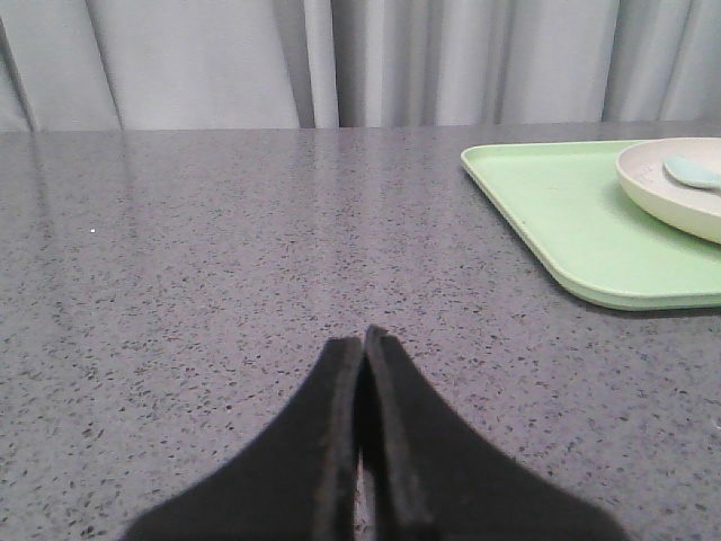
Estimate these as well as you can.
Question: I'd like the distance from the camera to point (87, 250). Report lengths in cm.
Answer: 34 centimeters

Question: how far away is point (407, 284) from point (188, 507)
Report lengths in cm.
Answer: 25 centimeters

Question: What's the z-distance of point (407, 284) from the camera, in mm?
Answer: 304 millimeters

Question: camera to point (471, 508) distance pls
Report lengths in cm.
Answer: 6 centimeters

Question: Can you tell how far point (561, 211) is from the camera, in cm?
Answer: 39 centimeters

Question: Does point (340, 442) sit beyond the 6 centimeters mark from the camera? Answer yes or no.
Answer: yes

